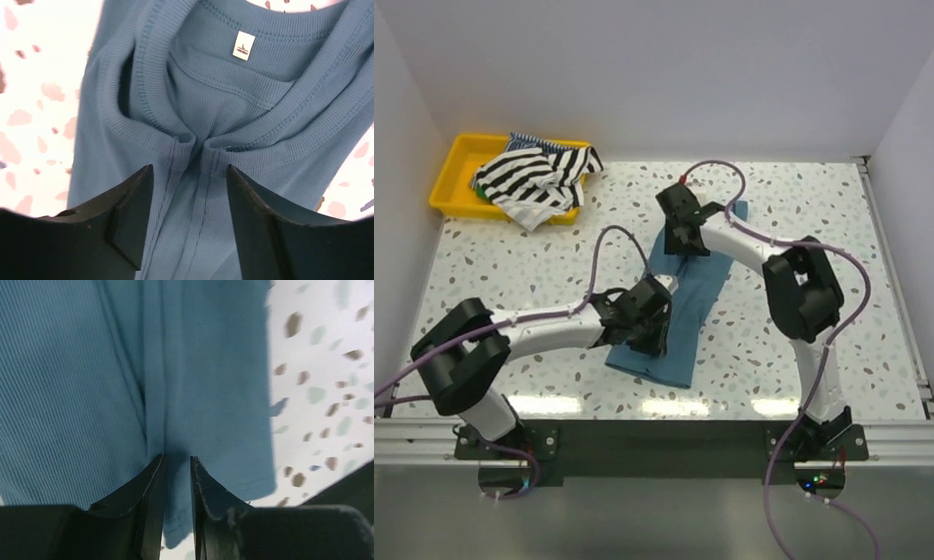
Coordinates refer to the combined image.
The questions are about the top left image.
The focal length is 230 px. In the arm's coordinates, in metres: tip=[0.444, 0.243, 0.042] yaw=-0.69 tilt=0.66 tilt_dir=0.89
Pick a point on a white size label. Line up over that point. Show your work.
White size label: pixel (243, 45)
Spot straight below the gripper: (189, 164)
Error right in the image ≈ 0.036 m
Error up in the image ≈ 0.080 m
Image right, in the arm's axes = (cos(yaw), sin(yaw)) = (cos(-0.69), sin(-0.69)) = (0.771, -0.637)
Image up, in the arm's axes = (-sin(yaw), cos(yaw)) = (0.637, 0.771)
Move = error right × image right + error up × image up = 0.036 × (0.771, -0.637) + 0.080 × (0.637, 0.771) = (0.079, 0.039) m
Target = tip + move = (0.444, 0.243) + (0.079, 0.039) = (0.523, 0.282) m
Length of the move = √(0.079² + 0.039²) = 0.088 m
Lined up before moving (within 0.02 m)? 0.088 ≥ 0.02, so no
